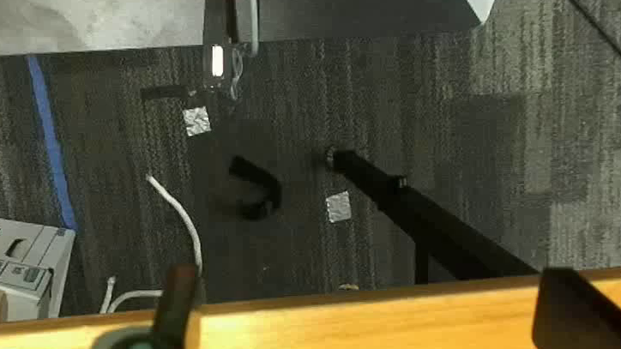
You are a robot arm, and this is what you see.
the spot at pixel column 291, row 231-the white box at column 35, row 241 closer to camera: the white box at column 35, row 241
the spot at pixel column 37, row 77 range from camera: 118 cm
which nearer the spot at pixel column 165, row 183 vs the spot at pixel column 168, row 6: the spot at pixel column 168, row 6
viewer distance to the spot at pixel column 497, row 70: 133 cm
